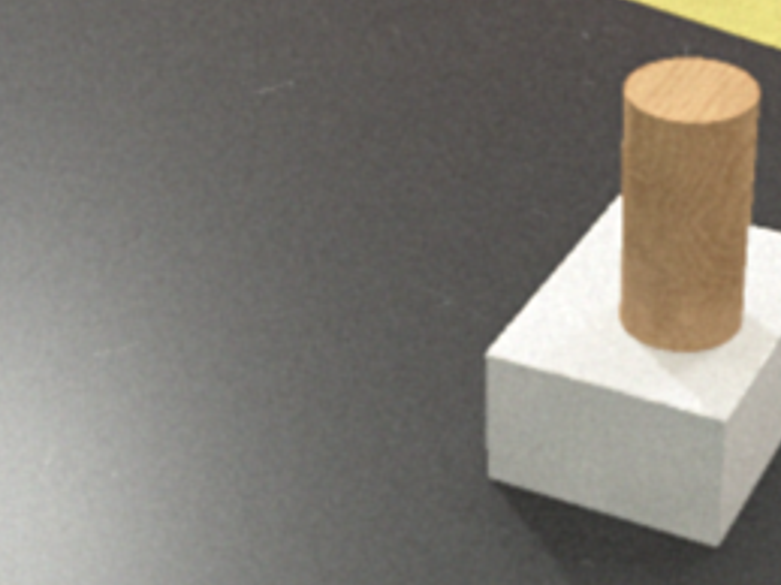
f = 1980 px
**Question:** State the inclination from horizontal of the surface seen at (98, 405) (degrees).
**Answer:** 0

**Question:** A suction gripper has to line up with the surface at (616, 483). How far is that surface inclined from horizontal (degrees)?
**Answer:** 90

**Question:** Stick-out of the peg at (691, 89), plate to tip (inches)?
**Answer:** 2

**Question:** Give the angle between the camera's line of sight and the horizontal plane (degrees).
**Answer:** 34

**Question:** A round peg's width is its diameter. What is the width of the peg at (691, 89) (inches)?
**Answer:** 1

